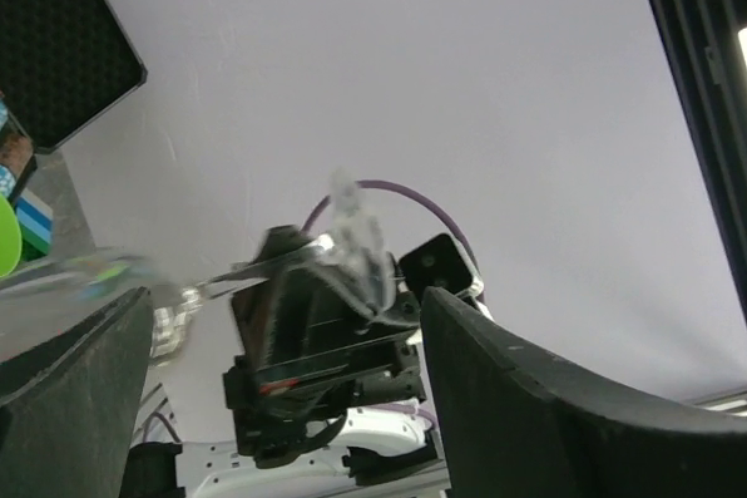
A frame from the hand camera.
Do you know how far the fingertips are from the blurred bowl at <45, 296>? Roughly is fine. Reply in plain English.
From the end effector fingertips to the blurred bowl at <45, 296> it is 12 cm.
